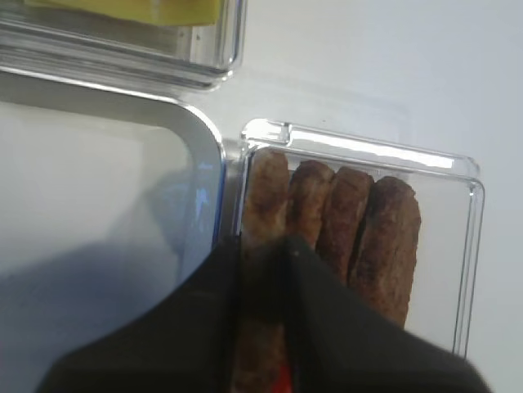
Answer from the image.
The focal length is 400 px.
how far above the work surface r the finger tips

9.1 cm

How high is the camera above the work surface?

20.3 cm

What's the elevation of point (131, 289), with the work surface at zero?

0.0 cm

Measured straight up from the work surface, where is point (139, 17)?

4.1 cm

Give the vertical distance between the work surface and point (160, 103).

1.9 cm

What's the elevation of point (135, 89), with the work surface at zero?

2.0 cm

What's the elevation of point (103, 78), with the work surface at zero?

2.0 cm

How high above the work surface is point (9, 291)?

0.0 cm

